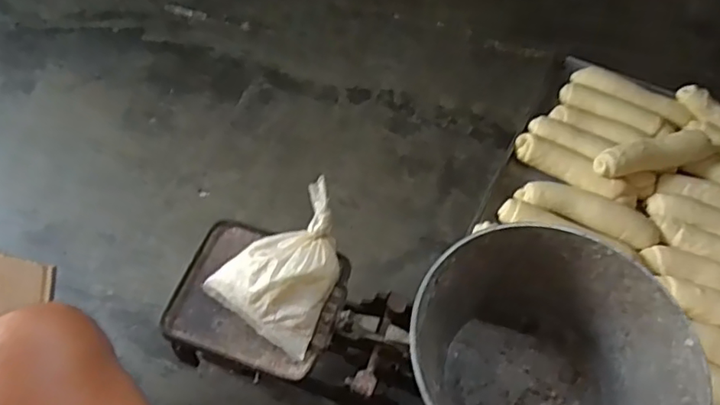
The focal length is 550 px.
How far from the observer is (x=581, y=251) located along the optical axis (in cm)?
54.8

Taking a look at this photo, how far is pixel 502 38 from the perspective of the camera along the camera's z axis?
3.657 ft

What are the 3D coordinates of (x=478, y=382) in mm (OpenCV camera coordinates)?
(120, 183, 561)

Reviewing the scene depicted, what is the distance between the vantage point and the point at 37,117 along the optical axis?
0.97m

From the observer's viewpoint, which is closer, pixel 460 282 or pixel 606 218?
pixel 460 282

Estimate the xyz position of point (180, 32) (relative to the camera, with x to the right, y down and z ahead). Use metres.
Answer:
(-0.357, -0.339, 1.103)

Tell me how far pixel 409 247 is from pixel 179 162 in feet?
1.33

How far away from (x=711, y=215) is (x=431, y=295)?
0.59m

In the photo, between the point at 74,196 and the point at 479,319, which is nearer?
the point at 479,319

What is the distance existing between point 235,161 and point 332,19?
16.28 inches

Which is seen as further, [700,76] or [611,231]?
[700,76]

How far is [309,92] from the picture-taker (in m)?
1.02

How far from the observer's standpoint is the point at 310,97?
3.333ft

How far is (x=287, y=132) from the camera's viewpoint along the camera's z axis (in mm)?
965

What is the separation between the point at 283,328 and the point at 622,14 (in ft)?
3.24

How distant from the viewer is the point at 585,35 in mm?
1105

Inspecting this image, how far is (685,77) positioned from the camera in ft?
3.61

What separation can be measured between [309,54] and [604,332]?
76.0 cm

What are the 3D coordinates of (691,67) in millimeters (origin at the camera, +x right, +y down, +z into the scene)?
(670, -273, 1118)

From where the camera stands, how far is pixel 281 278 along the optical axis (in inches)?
23.25

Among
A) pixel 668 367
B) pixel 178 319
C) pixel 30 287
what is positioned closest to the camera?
pixel 668 367

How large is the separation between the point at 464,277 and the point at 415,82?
587 mm

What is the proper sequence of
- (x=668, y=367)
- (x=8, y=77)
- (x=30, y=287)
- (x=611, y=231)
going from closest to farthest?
(x=668, y=367) → (x=30, y=287) → (x=611, y=231) → (x=8, y=77)
